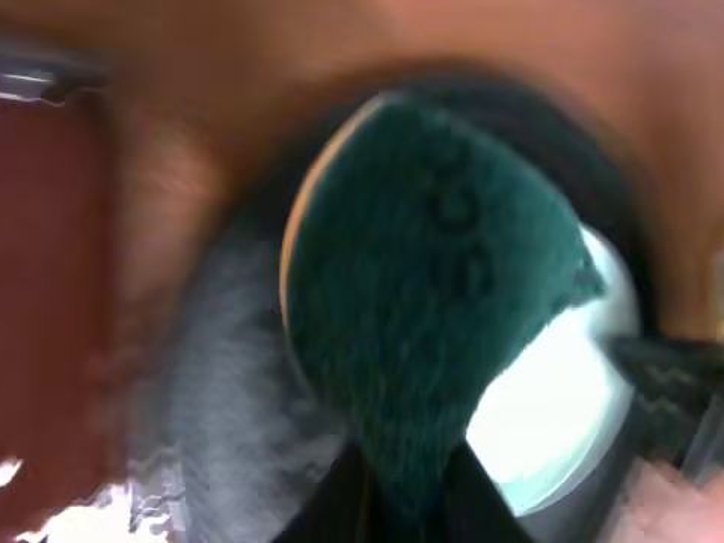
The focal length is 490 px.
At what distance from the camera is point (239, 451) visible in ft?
0.797

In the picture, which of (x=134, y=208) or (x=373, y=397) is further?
(x=134, y=208)

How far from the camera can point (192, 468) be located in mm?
233

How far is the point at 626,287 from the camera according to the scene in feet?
1.140

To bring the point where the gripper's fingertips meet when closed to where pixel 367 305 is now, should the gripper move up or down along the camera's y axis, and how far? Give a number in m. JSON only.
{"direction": "up", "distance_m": 0.029}

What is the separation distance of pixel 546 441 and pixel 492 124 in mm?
214

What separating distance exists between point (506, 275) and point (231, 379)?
19.0 cm

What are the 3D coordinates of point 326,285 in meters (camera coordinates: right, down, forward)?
(-0.005, 0.002, 0.077)

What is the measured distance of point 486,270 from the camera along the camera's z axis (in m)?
0.074

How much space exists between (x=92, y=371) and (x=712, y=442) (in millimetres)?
296

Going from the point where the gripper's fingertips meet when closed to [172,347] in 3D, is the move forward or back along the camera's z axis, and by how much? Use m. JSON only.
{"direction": "forward", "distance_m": 0.129}

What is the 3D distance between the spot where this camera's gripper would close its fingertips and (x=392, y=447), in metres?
0.025

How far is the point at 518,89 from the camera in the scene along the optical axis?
0.289m

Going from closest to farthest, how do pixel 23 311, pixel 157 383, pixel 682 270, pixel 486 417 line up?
1. pixel 23 311
2. pixel 157 383
3. pixel 486 417
4. pixel 682 270

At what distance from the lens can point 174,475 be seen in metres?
0.229

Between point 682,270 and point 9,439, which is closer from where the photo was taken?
point 9,439

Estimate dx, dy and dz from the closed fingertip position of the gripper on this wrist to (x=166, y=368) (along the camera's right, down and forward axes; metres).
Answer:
(-0.093, 0.009, 0.128)

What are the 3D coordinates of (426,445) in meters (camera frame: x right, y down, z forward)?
(0.010, 0.026, 0.071)

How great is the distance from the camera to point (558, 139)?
1.001ft

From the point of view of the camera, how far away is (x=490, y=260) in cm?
7.4

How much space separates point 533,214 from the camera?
0.077 m

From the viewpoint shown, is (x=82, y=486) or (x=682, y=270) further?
(x=682, y=270)

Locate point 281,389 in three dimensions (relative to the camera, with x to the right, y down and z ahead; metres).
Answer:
(-0.039, 0.059, 0.249)

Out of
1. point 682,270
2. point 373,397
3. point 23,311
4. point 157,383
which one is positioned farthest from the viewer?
point 682,270

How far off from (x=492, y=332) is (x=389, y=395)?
1.8cm

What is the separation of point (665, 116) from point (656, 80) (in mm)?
28

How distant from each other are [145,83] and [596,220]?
11.06 inches
